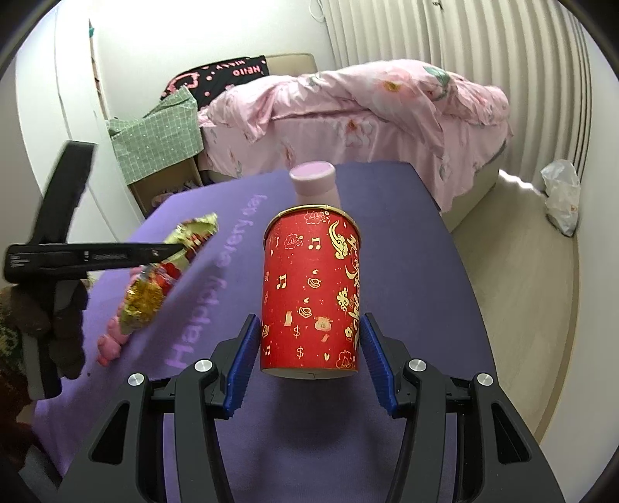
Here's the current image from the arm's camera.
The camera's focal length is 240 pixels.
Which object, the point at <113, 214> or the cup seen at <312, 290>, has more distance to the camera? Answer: point at <113, 214>
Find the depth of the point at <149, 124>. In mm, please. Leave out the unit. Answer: 1255
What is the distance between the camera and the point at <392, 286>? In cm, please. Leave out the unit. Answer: 19.6
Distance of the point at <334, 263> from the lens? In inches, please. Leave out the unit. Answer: 4.5
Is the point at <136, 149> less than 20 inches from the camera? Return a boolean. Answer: False
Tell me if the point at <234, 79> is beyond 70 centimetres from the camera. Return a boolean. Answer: True
